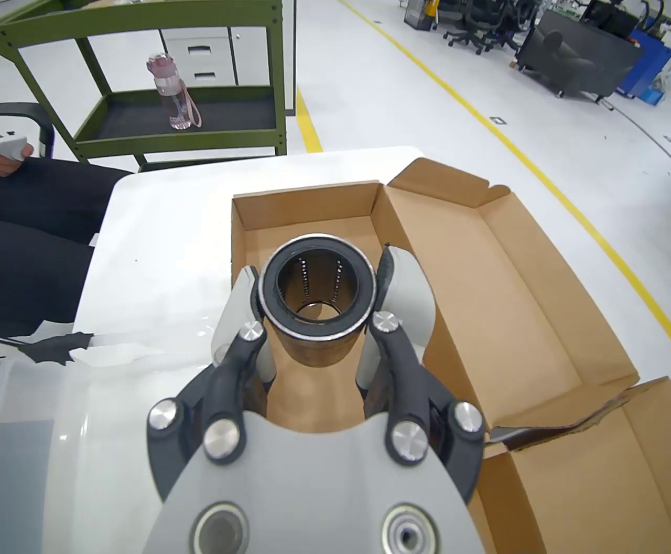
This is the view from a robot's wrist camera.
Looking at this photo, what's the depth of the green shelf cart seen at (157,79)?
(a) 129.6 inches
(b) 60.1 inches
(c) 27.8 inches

c

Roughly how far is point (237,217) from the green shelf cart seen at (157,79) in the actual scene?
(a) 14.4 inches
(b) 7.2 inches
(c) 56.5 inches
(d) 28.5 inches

d

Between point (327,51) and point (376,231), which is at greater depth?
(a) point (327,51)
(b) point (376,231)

a

